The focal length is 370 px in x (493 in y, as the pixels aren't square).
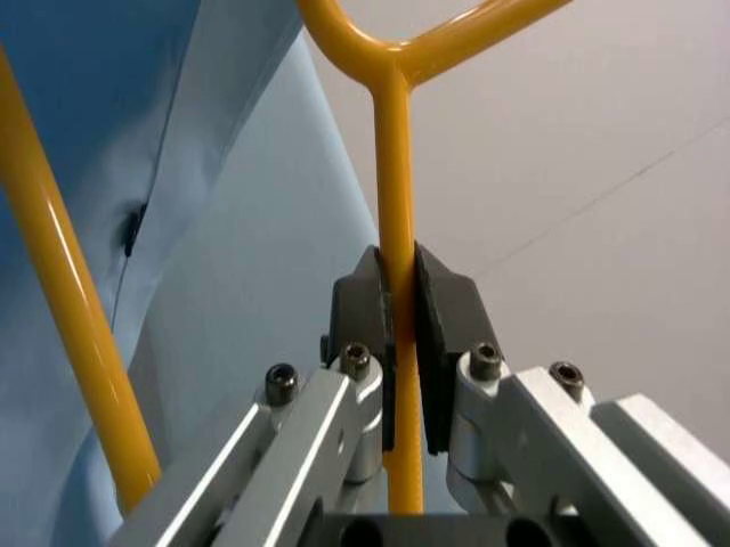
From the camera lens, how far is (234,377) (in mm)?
538

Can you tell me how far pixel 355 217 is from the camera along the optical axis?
0.589m

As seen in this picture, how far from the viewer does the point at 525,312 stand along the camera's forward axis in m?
0.674

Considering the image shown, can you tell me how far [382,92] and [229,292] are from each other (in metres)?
0.504

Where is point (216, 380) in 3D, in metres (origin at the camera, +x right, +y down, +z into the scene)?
(-0.213, 0.114, 0.539)

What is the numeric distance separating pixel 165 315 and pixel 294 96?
0.349m

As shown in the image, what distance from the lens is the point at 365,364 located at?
8.9 cm

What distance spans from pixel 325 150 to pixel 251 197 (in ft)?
0.448

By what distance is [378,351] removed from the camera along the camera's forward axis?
0.094 metres

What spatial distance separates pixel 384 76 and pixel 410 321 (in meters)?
0.061

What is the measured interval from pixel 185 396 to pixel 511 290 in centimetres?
56.7

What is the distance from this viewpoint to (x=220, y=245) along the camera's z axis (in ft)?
1.961

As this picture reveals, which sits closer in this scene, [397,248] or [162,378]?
[397,248]

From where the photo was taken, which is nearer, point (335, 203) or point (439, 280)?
point (439, 280)

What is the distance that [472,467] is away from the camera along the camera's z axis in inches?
3.55

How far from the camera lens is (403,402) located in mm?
125

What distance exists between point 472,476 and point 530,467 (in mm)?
22

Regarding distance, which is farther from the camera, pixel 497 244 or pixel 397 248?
pixel 497 244

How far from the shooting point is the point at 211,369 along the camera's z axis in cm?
54.4

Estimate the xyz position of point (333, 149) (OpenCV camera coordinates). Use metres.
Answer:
(-0.047, -0.160, 0.623)

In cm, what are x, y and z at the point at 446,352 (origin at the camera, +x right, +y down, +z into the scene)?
(2.1, 1.4, 9.2)
